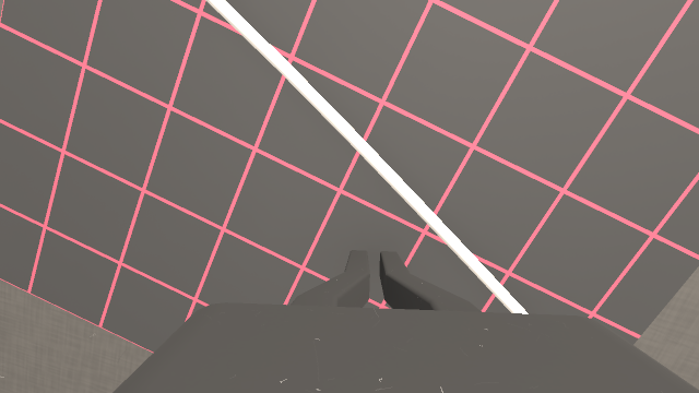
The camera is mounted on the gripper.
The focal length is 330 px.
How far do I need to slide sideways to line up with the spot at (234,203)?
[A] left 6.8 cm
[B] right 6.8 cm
A
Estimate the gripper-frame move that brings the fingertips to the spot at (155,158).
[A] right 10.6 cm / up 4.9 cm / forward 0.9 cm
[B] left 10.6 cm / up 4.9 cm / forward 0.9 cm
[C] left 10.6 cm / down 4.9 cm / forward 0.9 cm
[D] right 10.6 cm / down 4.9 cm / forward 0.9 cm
B
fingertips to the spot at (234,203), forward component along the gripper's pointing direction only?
0.8 cm.
